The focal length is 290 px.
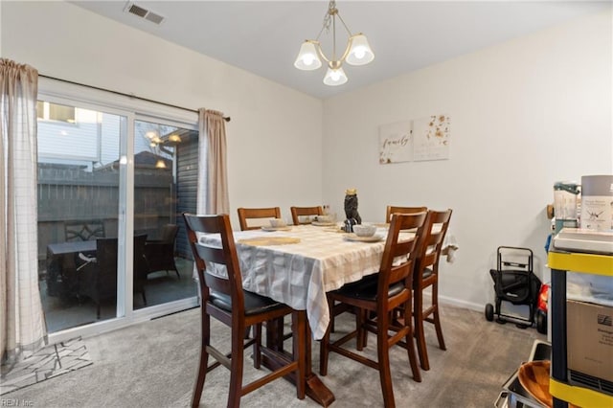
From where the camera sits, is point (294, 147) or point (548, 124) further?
point (294, 147)

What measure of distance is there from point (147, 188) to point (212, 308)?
178 cm

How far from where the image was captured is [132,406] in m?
1.53

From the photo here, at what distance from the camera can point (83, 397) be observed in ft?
5.22

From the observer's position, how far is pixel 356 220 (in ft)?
6.86

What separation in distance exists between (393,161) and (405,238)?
200 cm

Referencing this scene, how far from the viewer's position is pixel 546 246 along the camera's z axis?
7.94 ft

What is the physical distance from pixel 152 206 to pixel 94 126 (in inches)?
32.5

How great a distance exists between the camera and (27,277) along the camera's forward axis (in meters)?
1.95

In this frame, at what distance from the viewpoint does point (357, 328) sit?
199 cm

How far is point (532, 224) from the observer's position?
103 inches

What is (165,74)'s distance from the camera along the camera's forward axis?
2766mm

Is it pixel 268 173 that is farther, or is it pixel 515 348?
pixel 268 173

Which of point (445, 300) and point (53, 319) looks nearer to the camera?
point (53, 319)

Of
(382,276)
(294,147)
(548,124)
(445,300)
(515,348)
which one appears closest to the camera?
(382,276)

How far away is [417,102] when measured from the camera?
3336mm

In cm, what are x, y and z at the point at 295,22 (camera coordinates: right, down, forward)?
(-10, -158, 249)

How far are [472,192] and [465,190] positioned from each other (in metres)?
0.07

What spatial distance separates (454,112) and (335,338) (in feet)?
8.47

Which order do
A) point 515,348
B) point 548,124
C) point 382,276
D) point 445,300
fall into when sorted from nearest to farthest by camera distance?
point 382,276 < point 515,348 < point 548,124 < point 445,300

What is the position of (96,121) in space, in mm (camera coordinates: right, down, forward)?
(-1800, -709, 2449)

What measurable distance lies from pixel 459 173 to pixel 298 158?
6.72ft

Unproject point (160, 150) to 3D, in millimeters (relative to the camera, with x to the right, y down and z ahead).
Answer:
(-1453, -529, 2846)
